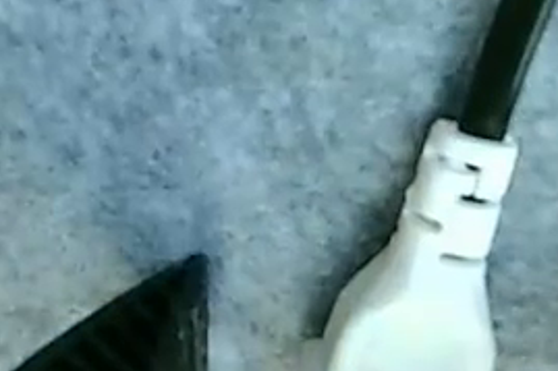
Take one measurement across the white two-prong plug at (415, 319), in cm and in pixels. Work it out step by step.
Real size ≈ 2.0 cm
Edge pixels: (333, 313), (490, 326)
Apparent size = √((490 - 333)² + (326 - 313)²) = 158 px
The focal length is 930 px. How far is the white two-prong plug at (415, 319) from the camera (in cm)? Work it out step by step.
Depth = focal length · real size / apparent size = 930 · 2.0 / 158 = 11.8 cm
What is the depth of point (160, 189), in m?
0.12
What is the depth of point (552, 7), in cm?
10.8
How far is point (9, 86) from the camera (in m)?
0.12
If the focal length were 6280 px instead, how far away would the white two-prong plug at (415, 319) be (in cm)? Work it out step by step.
Depth = focal length · real size / apparent size = 6280 · 2.0 / 158 = 79.5 cm
